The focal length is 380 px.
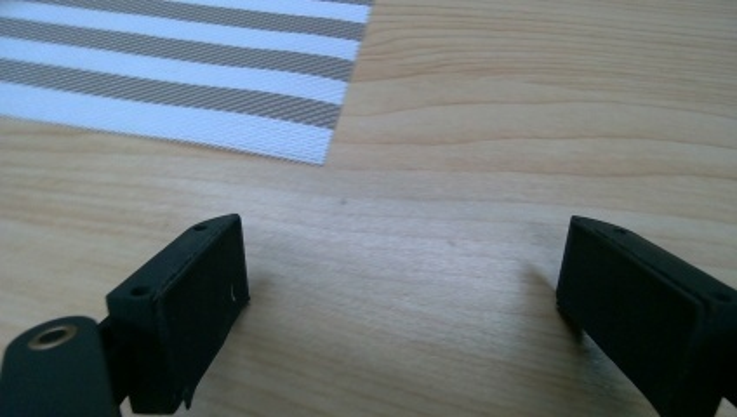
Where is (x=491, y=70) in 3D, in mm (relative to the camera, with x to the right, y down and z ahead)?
(46, -52, 141)

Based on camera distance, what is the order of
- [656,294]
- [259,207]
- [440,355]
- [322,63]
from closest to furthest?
[656,294] < [440,355] < [259,207] < [322,63]

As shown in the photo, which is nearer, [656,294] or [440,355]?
[656,294]

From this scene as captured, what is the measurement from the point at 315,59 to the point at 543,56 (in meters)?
0.088

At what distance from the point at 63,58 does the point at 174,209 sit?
0.091 meters

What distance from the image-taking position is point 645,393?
0.213 feet

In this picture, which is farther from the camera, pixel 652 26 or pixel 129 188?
pixel 652 26

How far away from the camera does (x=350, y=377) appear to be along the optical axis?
0.301 ft

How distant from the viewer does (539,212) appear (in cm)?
11.3

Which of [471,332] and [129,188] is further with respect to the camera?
[129,188]

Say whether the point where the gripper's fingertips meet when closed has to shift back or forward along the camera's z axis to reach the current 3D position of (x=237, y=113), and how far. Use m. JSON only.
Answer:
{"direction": "forward", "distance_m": 0.020}

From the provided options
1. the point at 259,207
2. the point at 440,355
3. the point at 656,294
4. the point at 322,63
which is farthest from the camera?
the point at 322,63

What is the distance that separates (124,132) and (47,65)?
53mm

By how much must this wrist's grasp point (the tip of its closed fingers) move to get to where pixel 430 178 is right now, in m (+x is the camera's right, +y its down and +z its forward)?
(0.011, -0.016, 0.006)

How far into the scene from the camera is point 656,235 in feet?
0.358

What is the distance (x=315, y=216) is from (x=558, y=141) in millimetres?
84

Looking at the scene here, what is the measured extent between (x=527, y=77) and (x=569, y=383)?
10.4 centimetres

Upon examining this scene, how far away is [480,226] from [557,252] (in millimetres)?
22

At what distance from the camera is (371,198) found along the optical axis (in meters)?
0.116

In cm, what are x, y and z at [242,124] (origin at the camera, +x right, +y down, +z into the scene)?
(-4.3, -2.9, 13.0)

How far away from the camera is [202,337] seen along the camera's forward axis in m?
0.068

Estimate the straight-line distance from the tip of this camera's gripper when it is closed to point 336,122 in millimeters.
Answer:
44

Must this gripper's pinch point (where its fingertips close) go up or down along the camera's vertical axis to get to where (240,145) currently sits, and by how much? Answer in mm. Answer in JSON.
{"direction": "up", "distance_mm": 28}

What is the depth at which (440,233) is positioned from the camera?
0.360ft

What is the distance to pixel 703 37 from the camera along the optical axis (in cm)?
14.9

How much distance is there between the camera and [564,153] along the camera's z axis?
0.403 feet

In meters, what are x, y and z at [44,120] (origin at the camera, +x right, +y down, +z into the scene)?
(-0.114, -0.031, 0.132)
